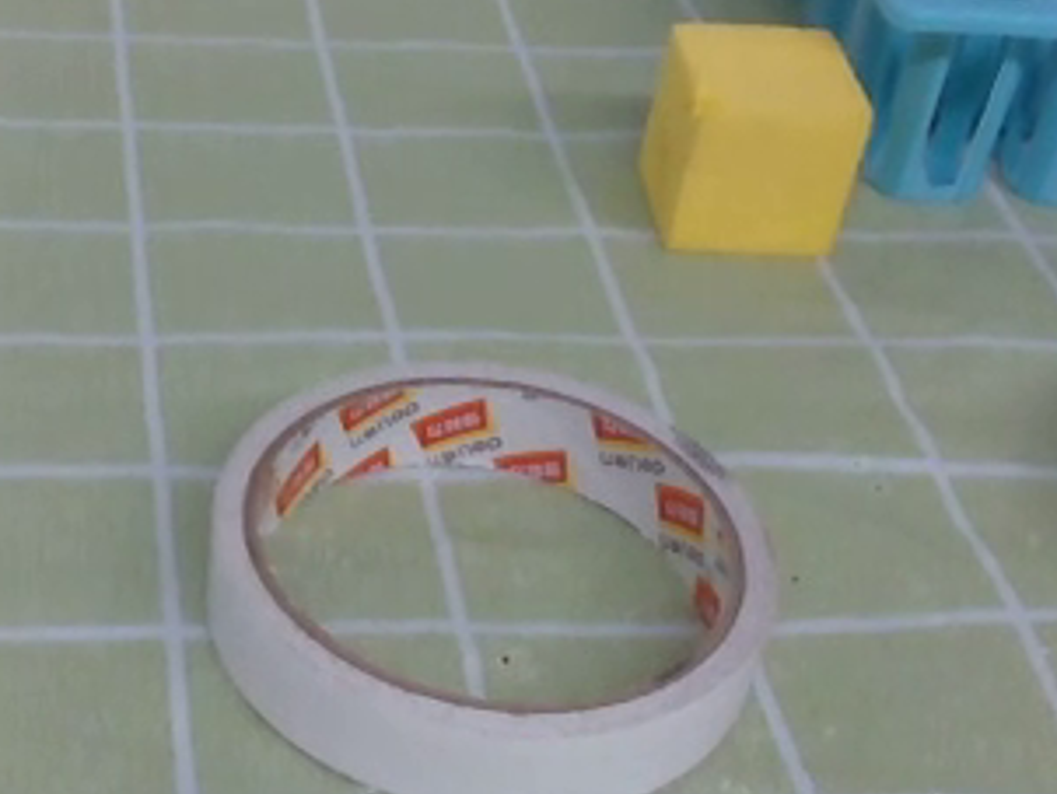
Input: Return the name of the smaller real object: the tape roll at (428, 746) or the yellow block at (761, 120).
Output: yellow block
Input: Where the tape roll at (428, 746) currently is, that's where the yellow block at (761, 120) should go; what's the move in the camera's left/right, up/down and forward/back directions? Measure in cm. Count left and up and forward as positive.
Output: [8.2, -12.6, -12.9]
